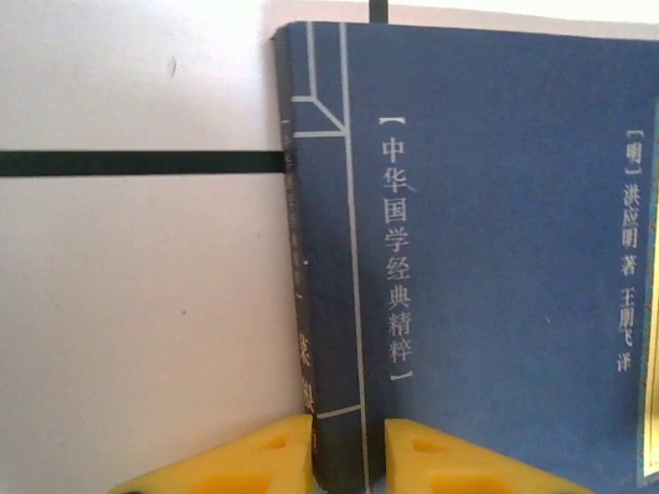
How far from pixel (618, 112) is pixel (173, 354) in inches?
Around 4.0 inches.
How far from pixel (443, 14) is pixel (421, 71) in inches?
Around 0.8 inches.
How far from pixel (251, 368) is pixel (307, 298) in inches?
Around 0.7 inches.
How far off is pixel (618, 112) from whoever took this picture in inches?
Around 4.0 inches.
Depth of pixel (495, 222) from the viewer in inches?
Around 3.7 inches.
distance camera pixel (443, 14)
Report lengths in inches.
Around 3.8 inches.
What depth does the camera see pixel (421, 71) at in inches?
Around 3.4 inches.
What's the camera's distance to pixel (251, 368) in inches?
Around 3.6 inches.
